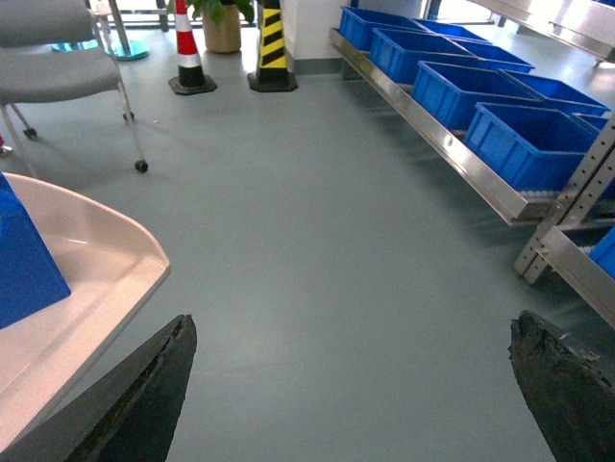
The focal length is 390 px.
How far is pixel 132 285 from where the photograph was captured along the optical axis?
0.814ft

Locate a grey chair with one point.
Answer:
(67, 78)

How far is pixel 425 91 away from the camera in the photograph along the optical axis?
1.665 m

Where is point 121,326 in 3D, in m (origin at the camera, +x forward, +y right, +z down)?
(0.234, -0.118, 0.054)

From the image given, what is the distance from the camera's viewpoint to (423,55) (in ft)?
5.850

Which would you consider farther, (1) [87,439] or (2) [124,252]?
(2) [124,252]

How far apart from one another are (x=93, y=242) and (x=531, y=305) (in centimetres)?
148.3

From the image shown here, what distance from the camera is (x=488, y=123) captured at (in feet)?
4.464

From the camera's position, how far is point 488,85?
1.817 meters

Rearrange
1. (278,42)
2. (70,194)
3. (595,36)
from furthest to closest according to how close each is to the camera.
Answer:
(278,42), (595,36), (70,194)

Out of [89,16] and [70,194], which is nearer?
[70,194]

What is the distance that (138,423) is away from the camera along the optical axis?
0.074 metres

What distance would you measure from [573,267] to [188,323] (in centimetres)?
128.1

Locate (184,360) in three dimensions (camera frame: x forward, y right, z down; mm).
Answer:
(91, -31, 29)

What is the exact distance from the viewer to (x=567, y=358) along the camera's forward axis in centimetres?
7.8

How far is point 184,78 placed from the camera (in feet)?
7.579

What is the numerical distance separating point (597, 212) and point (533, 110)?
19.50 inches

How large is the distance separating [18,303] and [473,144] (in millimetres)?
1498
